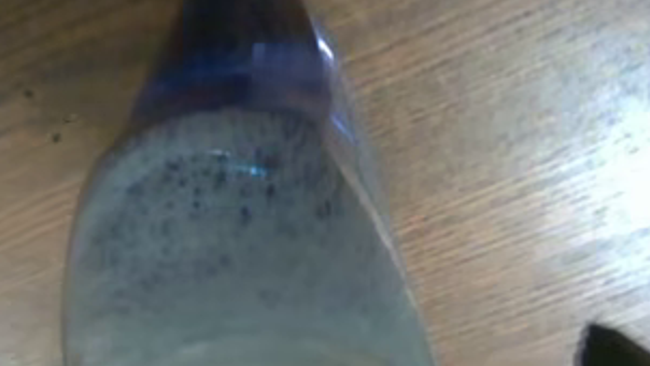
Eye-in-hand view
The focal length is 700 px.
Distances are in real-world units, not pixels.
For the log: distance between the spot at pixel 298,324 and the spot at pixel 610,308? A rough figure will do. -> roughly 17cm
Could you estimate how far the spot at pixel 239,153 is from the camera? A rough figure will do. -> 8cm, roughly.
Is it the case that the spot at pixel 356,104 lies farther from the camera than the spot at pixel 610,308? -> no
